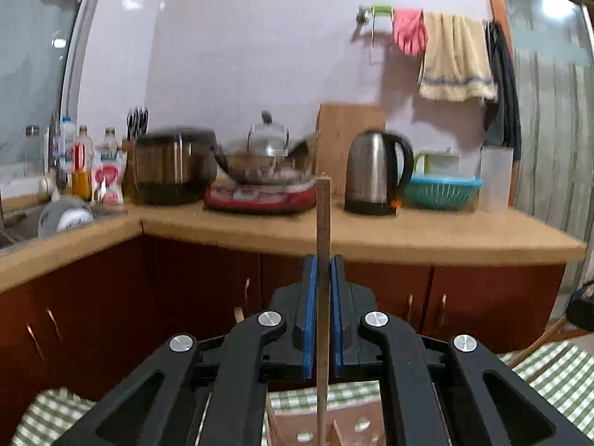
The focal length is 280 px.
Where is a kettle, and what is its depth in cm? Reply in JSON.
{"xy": [373, 186], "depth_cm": 72.3}
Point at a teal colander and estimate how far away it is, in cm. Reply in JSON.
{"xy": [440, 192], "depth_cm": 77.4}
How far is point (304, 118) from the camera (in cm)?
108.2
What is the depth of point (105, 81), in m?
0.91
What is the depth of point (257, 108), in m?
1.11
